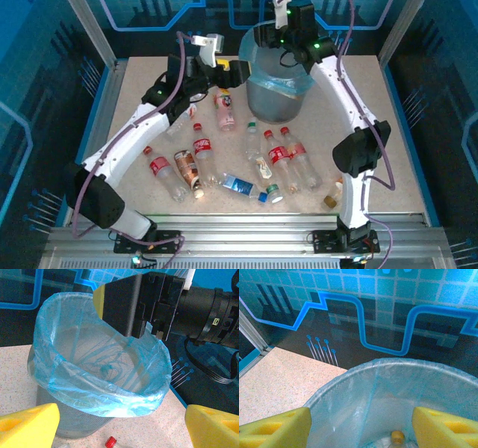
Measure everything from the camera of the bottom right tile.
What's the distance to the surface at (x=357, y=423) from the camera position?
Answer:
Approximately 249 mm
Now determine: the surface at (x=293, y=376) or the surface at (x=446, y=346), which is farther from the camera?
Answer:
The surface at (x=293, y=376)
In this picture, how far from the camera is the surface at (x=307, y=437)?
Answer:
Approximately 88 mm
